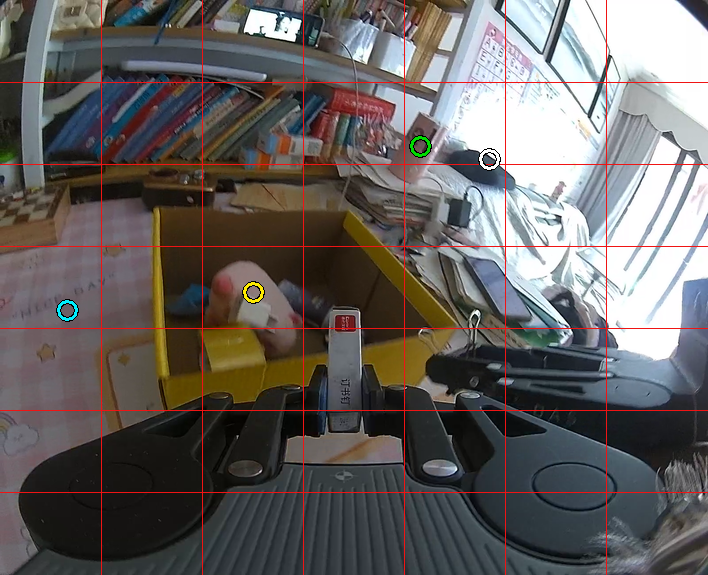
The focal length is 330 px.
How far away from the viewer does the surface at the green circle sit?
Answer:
Approx. 0.680 m.
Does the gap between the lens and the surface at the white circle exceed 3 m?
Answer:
No.
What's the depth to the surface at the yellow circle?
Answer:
Approx. 0.312 m.
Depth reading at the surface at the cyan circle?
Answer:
Approx. 0.293 m.
